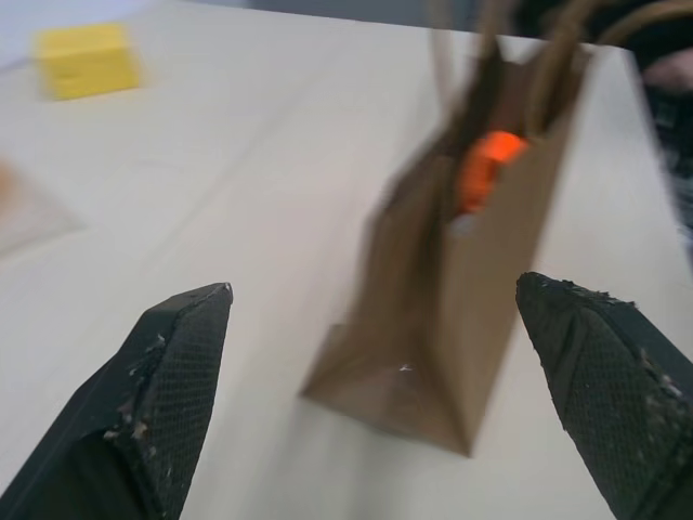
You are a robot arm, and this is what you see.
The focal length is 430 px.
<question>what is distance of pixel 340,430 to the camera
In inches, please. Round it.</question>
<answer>Roughly 9 inches.</answer>
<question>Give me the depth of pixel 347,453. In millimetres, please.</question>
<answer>Roughly 223 millimetres.</answer>
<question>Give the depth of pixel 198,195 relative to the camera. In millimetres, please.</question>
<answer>378 millimetres.</answer>
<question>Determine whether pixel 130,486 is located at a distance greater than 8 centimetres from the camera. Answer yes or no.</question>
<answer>No.</answer>
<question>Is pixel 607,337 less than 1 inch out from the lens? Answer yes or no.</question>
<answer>No.</answer>
